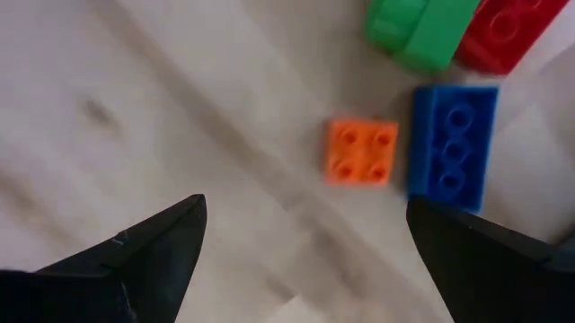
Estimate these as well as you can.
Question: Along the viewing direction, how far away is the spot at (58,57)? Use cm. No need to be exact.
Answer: 15 cm

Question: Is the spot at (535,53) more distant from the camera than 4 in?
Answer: Yes

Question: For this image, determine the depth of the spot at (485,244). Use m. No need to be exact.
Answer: 0.07 m

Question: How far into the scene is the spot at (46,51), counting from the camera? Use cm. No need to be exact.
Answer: 14 cm

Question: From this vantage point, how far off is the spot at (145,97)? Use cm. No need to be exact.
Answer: 15 cm

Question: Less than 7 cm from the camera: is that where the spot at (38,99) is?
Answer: No

